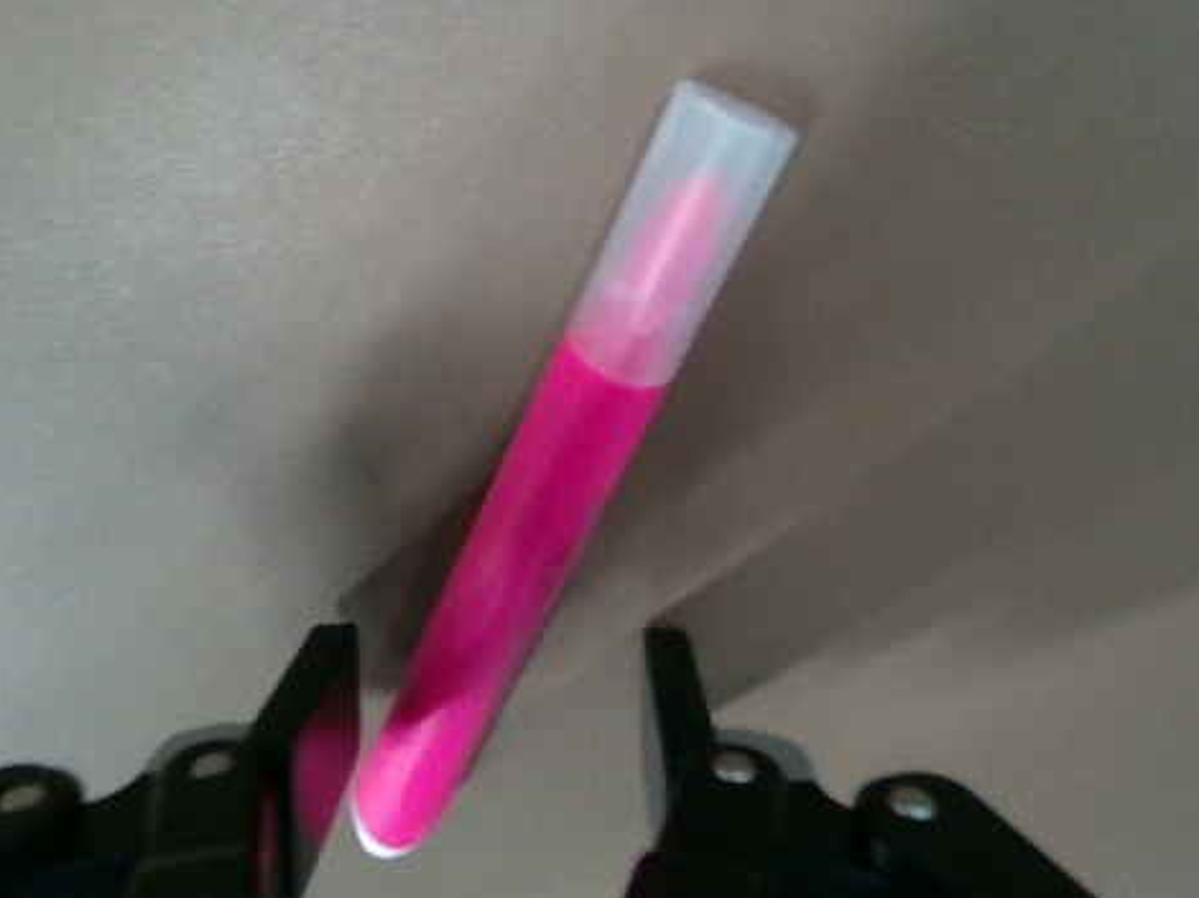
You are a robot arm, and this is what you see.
From where this photo was taken, how far away is the magenta pen?
A) 259 mm B) 76 mm C) 140 mm
Answer:
C
how wide would u say the magenta pen is
In mm, please.
Answer:
15 mm
